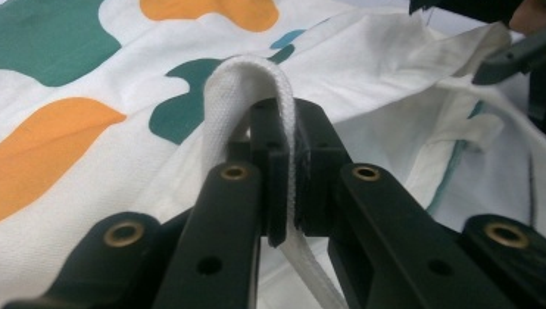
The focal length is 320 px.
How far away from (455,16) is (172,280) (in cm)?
42.6

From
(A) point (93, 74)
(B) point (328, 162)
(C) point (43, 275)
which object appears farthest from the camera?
(A) point (93, 74)

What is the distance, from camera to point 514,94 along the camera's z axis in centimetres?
30.2

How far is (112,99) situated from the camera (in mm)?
188

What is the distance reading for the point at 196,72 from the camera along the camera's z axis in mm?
210

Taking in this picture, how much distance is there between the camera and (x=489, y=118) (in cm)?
22.1

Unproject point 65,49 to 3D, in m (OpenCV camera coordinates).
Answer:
(-0.142, -0.072, 0.212)

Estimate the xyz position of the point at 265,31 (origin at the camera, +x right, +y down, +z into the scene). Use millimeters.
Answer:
(-7, -110, 286)

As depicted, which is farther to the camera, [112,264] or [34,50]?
[34,50]

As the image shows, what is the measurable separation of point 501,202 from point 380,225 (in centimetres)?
22.2

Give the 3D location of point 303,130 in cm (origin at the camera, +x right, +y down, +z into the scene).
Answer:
(0.9, -0.7, 9.7)

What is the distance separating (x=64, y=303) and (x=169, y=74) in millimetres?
185

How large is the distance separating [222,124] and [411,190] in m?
0.147

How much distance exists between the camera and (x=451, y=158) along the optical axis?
21.2cm

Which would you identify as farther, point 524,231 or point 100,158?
point 100,158

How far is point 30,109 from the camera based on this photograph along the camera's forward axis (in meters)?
0.180

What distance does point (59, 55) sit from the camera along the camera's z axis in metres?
0.209

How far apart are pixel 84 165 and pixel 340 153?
0.119 metres

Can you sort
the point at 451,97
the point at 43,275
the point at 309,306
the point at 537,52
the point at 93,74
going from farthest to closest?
the point at 451,97 > the point at 93,74 > the point at 537,52 > the point at 309,306 > the point at 43,275

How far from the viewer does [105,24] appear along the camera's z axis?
233 millimetres

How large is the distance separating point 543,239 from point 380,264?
3.3 cm

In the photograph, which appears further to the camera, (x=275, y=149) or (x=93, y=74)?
(x=93, y=74)

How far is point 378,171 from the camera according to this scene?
0.269 ft
